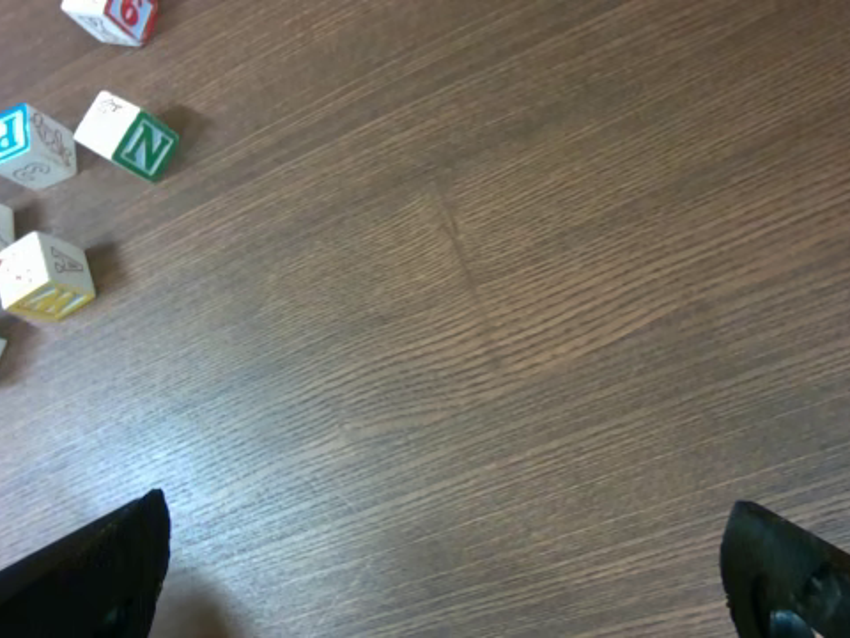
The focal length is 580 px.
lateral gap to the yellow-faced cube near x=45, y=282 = 7.7 inches to the left.
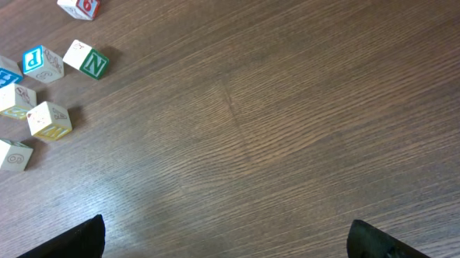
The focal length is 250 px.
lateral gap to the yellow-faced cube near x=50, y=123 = 7.7 inches to the left.
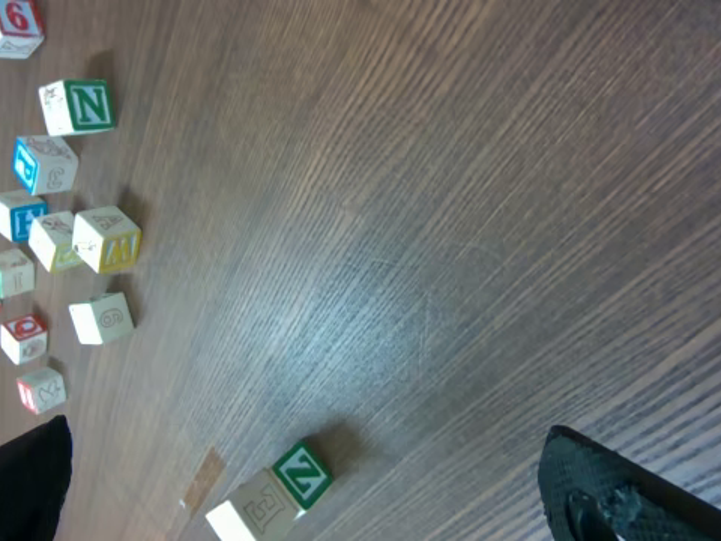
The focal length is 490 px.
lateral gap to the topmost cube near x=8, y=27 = 7.7 inches to the left.
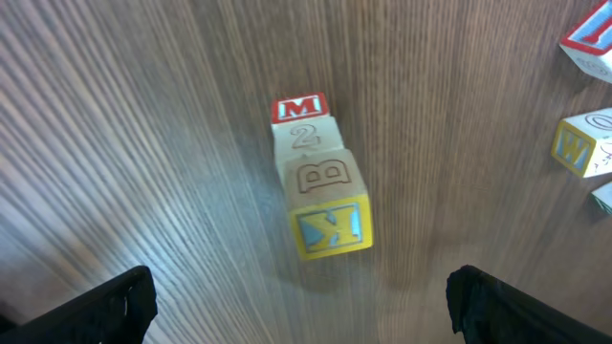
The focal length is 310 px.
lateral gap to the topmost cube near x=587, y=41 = 5.7 inches to the right.
